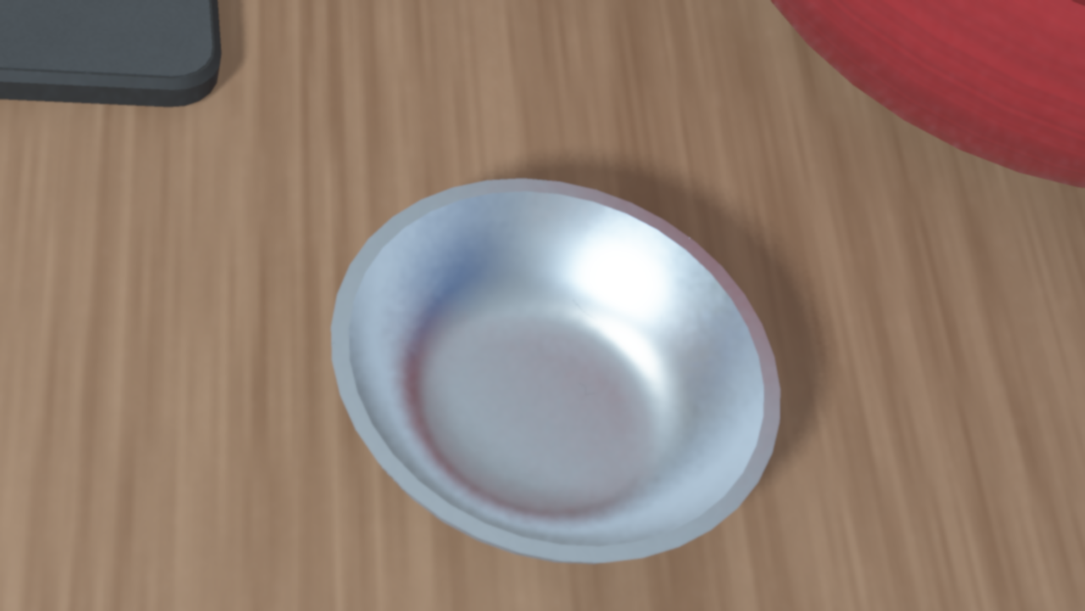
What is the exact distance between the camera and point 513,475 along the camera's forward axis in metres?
0.356

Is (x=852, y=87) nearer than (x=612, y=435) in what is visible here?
No

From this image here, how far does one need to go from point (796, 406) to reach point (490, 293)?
0.062m

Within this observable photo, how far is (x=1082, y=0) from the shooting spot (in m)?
0.468

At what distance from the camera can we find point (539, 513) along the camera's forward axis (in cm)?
35.2

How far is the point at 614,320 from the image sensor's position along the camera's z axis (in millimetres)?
379

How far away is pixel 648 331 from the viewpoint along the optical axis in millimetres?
378

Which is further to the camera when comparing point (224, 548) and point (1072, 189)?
point (1072, 189)

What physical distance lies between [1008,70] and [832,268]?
6.5cm

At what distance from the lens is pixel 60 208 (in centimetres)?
37.2

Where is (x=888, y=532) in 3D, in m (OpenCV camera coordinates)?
(0.063, 0.041, 0.373)

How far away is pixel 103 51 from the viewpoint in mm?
386

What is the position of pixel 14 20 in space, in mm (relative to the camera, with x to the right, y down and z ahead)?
(-99, -53, 385)

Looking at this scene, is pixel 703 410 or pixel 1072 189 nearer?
pixel 703 410

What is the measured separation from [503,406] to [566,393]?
0.013 metres

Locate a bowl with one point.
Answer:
[555, 371]

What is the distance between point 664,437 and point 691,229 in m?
0.054

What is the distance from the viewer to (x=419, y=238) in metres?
0.365
